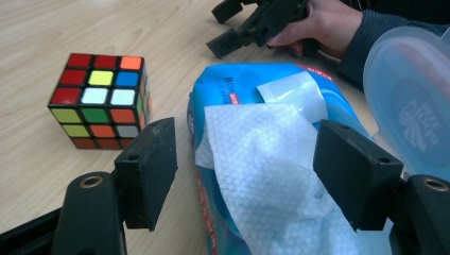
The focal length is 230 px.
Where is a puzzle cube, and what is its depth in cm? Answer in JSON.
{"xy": [99, 103], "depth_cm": 15.5}
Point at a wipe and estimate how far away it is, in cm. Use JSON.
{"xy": [257, 146], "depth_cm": 12.5}
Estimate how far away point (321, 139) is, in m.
0.094
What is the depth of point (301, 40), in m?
0.294
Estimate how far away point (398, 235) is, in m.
0.065
